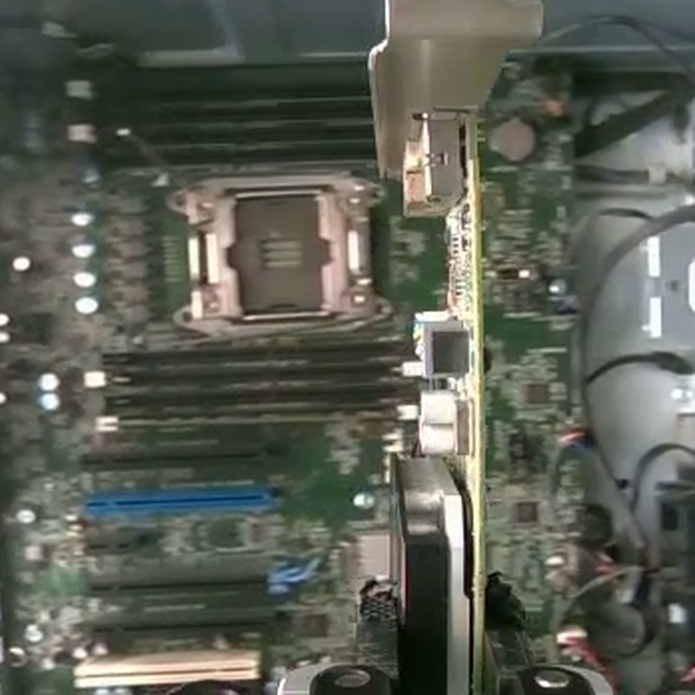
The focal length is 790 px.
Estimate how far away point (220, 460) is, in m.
0.381
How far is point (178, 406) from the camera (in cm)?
37.9
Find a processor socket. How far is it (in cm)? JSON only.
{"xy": [278, 244], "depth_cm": 37.8}
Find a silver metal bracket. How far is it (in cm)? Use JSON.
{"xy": [452, 20], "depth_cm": 12.8}
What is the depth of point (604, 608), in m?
0.391
